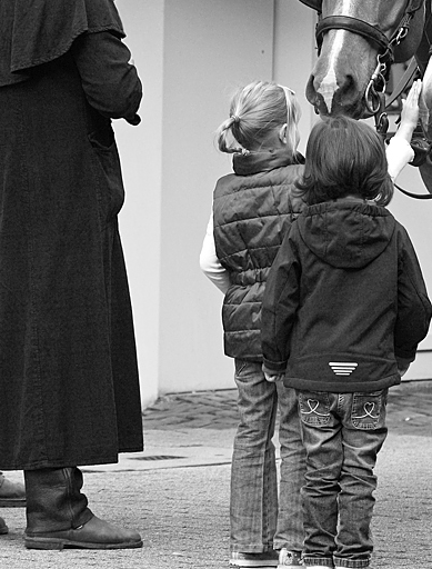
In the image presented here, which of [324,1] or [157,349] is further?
[157,349]

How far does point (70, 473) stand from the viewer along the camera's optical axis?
12.5m

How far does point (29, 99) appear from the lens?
39.8 feet

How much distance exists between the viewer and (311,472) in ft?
36.4

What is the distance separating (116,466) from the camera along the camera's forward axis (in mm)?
16529

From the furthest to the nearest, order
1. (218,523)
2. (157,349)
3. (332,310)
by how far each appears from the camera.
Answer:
(157,349), (218,523), (332,310)

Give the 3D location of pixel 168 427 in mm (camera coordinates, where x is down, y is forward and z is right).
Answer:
(726, 18480, -243)

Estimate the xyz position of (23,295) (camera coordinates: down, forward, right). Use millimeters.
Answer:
(35, 12147, -642)

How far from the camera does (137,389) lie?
12.8 m

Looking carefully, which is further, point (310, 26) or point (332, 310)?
point (310, 26)

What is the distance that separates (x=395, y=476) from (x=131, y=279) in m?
4.20

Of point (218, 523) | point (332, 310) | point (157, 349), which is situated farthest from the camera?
point (157, 349)

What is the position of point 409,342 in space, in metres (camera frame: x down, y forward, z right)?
(0.18, 11.25, 0.60)

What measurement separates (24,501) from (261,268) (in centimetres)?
284

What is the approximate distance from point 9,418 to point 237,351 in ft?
2.93

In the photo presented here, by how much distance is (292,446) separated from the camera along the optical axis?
38.5 ft

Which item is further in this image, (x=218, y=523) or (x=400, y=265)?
(x=218, y=523)

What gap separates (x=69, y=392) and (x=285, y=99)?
4.05 ft

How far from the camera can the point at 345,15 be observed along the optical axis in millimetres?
11785

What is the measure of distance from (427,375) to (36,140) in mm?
9235

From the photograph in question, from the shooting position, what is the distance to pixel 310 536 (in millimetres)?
11202

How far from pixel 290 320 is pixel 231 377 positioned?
9.17m

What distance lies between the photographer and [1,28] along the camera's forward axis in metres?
12.1
